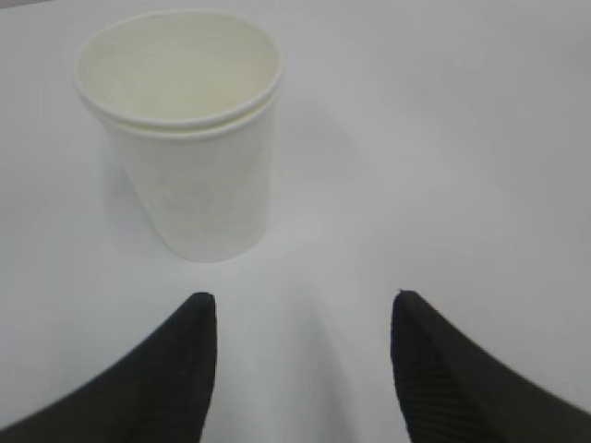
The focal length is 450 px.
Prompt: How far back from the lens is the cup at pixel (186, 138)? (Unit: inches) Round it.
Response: 6 in

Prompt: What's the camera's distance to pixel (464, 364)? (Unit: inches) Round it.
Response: 3 in

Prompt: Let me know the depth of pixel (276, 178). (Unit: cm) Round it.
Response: 25 cm

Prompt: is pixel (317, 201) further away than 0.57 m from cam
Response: no

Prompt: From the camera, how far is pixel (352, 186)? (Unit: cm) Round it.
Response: 24 cm

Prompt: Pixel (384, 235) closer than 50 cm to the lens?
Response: yes

